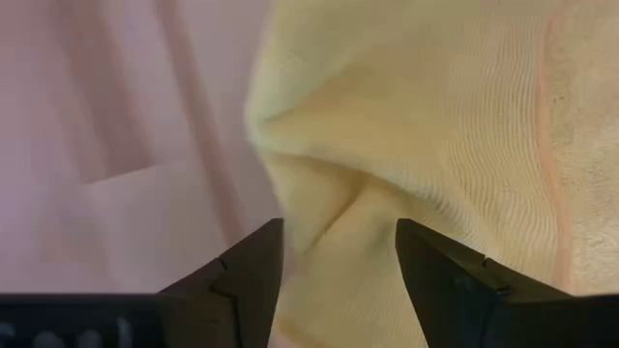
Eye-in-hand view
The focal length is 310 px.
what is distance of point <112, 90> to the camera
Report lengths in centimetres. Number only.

11.5

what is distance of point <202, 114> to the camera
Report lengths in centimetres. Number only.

11.9

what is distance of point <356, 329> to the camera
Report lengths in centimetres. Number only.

12.6

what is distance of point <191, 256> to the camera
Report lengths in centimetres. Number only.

12.3

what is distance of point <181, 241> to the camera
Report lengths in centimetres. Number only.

12.2

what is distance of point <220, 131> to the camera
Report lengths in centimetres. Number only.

12.0

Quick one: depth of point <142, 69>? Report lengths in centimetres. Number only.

11.6

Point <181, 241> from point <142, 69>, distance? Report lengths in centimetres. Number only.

6.6

